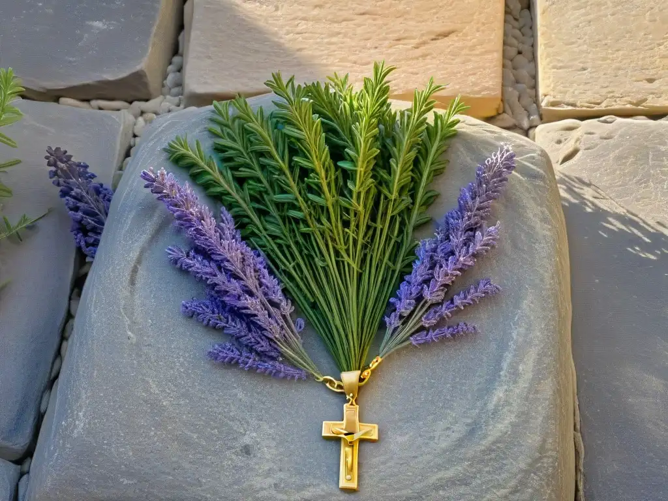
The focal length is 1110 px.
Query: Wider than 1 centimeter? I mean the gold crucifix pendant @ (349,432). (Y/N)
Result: Y
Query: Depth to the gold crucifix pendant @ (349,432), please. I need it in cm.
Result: 50.8 centimeters
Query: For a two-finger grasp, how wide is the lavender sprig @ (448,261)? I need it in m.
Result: 0.043 meters
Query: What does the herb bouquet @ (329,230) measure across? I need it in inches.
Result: 6.2 inches
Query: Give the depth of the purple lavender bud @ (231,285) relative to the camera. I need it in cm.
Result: 52.5 centimeters
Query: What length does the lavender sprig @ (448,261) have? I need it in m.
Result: 0.116 meters
